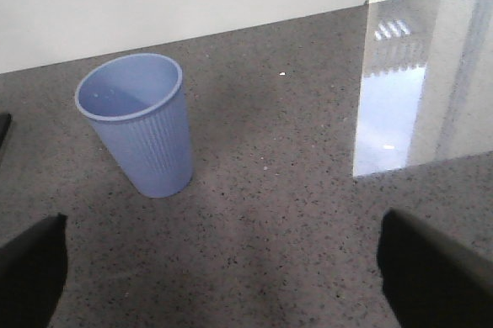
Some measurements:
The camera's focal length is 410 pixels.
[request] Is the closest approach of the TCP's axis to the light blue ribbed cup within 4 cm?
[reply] Nope
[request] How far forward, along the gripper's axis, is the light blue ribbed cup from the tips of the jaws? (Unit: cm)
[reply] About 24.1 cm
